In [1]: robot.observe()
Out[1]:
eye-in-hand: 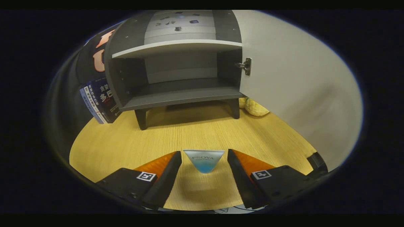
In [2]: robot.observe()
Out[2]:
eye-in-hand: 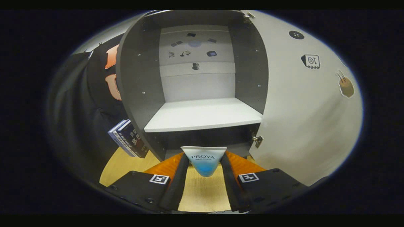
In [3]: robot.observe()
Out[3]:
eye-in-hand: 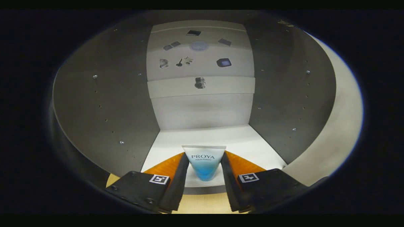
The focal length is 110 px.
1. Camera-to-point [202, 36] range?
11.4in
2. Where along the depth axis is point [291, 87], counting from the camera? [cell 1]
5.6in
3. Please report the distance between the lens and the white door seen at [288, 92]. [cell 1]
6.0in
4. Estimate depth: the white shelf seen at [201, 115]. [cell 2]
15.5in
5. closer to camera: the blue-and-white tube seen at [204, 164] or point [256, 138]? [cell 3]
The blue-and-white tube seen at [204, 164]
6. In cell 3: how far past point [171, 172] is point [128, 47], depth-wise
3.8in
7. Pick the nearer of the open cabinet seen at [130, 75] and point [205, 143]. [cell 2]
The open cabinet seen at [130, 75]
